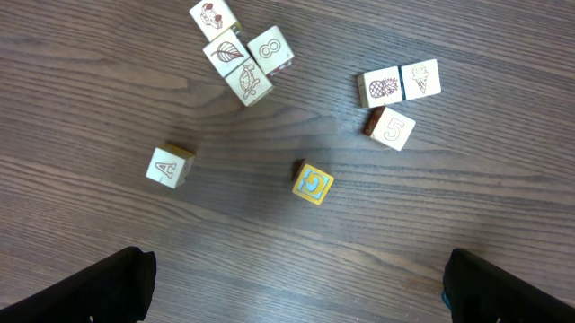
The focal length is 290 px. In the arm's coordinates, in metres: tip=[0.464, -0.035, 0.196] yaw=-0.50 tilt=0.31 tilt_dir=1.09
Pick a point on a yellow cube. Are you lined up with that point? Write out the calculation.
Yellow cube: pixel (314, 180)
Where the gripper would land: (289, 166)
Error right in the picture ≈ 0.023 m
Error up in the picture ≈ -0.008 m
Picture right, in the arm's axes = (cos(yaw), sin(yaw)) = (cos(-0.50), sin(-0.50)) = (0.878, -0.479)
Picture up, in the arm's axes = (-sin(yaw), cos(yaw)) = (0.479, 0.878)
Move = error right × picture right + error up × picture up = 0.023 × (0.878, -0.479) + (-0.008) × (0.479, 0.878) = (0.016, -0.018) m
Goal = tip + move = (0.464, -0.035) + (0.016, -0.018) = (0.480, -0.053) m
Distance to move = √(0.016² + (-0.018)²) = 0.024 m
Lined up (within 0.02 m)? 0.024 ≥ 0.02, so no
